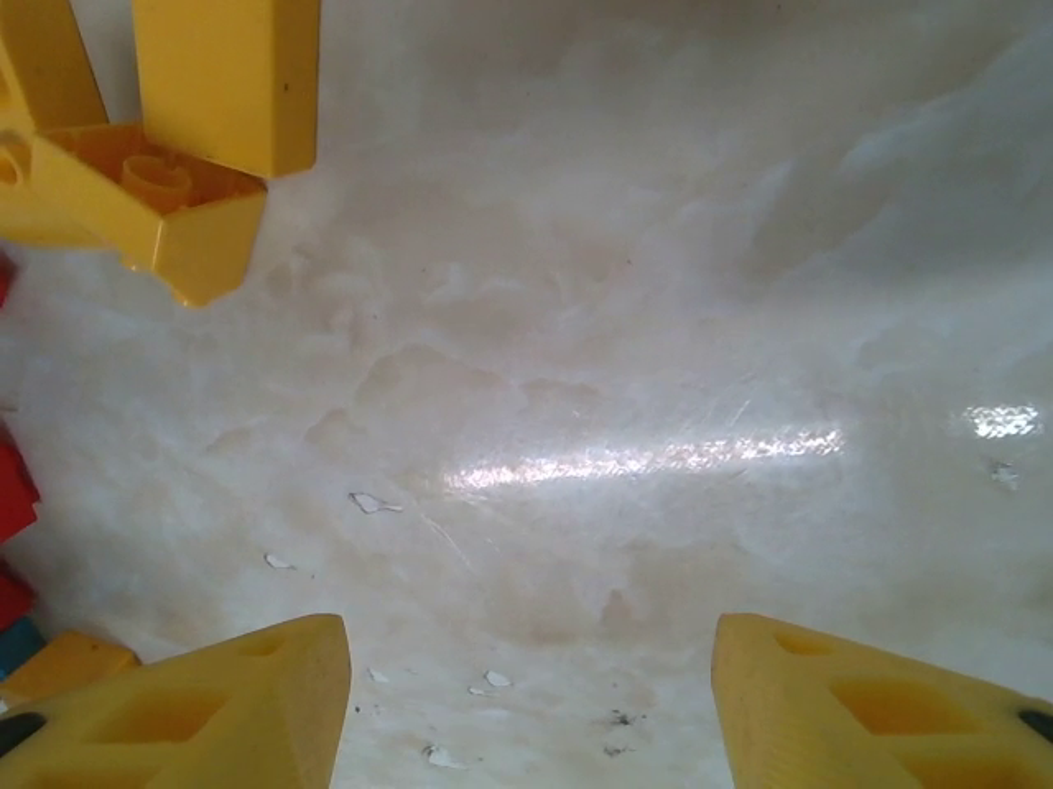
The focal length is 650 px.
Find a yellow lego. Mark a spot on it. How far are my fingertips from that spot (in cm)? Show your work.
Where the fingertips would meet: pixel (531, 645), depth ≈ 9.3 cm
Yellow lego: pixel (227, 66), depth ≈ 12.1 cm
Ahead = object depth - fingertip depth = 12.1 - 9.3 = 2.8 cm
Right of the fingertips ≈ -5.7 cm
Down from the fingertips ≈ -9.9 cm
Total distance = sqrt(ahead^2 + right^2 + down^2) = sqrt(2.8^2 + (-5.7)^2 + (-9.9)^2) = 11.8 cm
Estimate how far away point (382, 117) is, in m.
0.133
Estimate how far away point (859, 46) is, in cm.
10.4
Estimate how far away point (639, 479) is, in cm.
15.5
